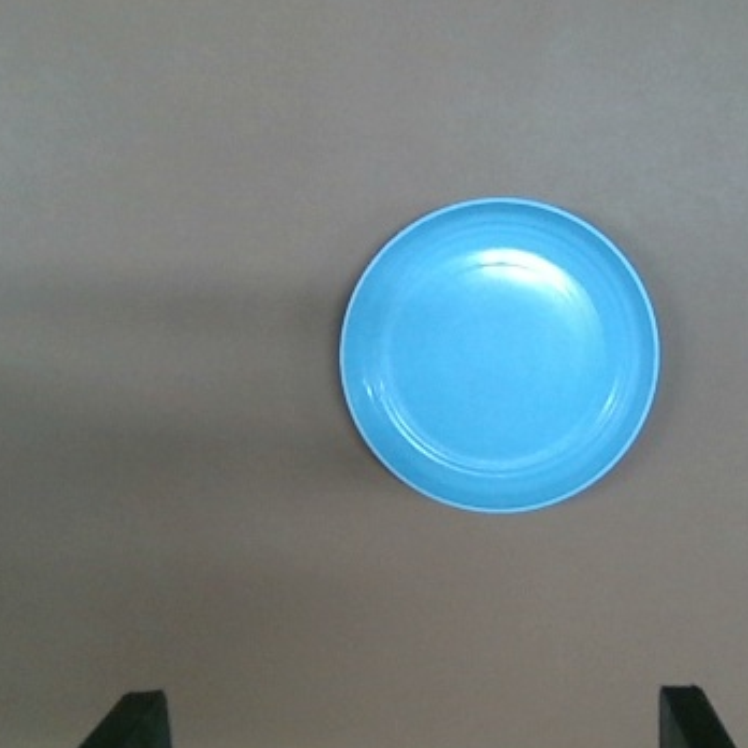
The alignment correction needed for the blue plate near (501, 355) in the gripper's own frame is thirty-four millimetres right and forty-three millimetres up.
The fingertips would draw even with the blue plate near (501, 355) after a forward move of three hundred seventy-four millimetres.
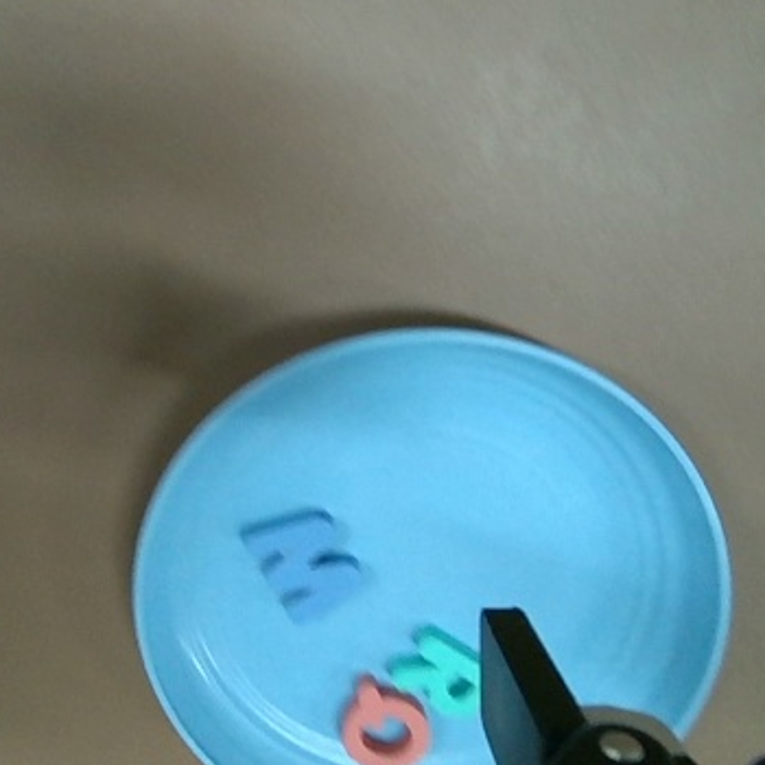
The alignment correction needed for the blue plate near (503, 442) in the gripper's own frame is eighty-four millimetres right and two millimetres up.
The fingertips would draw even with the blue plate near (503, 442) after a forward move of one hundred twenty-two millimetres.
